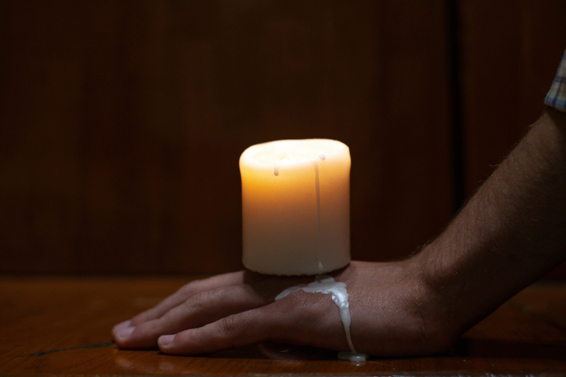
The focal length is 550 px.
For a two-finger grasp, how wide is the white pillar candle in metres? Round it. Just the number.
0.06
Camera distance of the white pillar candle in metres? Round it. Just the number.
0.32
